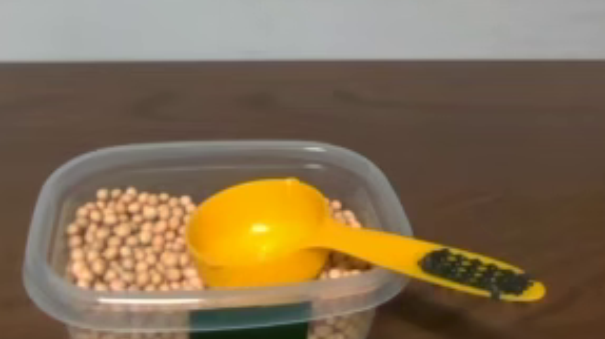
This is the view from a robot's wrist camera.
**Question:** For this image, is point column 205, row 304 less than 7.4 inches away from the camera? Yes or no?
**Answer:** no

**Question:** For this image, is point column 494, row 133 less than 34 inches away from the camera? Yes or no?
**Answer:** yes

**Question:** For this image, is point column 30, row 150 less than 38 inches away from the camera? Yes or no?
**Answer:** yes

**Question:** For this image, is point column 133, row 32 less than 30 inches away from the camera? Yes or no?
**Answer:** yes

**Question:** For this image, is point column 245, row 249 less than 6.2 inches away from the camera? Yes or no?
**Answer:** no

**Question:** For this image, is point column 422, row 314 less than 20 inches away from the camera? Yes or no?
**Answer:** yes

